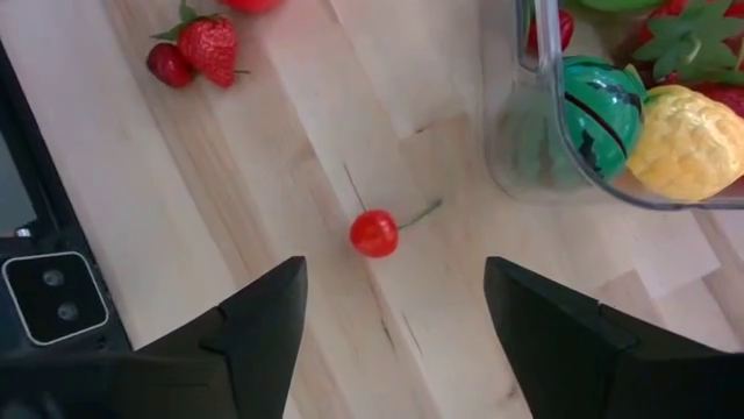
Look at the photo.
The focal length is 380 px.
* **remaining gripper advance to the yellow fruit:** 7.1 cm
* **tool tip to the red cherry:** 8.8 cm
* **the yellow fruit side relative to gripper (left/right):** Right
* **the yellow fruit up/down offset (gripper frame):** 2.3 cm up
